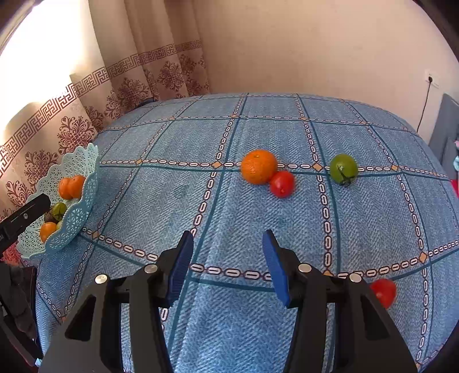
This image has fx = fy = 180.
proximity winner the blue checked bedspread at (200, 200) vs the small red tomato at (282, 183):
small red tomato
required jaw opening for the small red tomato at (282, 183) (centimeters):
2.5
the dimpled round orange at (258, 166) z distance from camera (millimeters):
172
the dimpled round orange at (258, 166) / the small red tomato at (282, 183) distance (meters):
0.029
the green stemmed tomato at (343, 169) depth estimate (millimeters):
156
